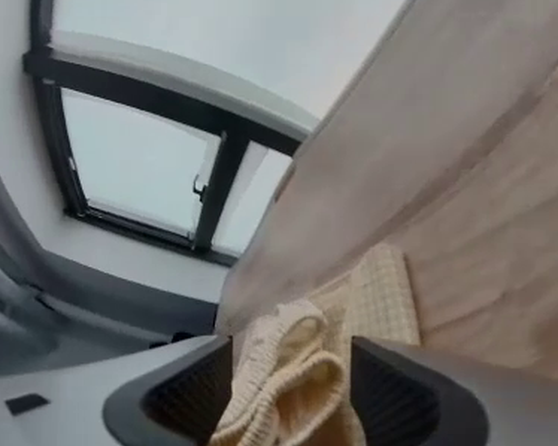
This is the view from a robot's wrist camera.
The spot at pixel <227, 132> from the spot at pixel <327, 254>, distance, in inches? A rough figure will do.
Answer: Roughly 24 in in a straight line.
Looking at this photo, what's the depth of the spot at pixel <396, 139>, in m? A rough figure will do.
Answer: About 0.19 m.
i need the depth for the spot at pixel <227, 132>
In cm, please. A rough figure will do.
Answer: 71 cm from the camera.
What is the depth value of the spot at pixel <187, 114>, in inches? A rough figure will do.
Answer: Close to 26 in.
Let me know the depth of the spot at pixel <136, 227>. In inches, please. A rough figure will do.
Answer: Depth: 47 in.
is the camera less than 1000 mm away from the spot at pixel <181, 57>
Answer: yes
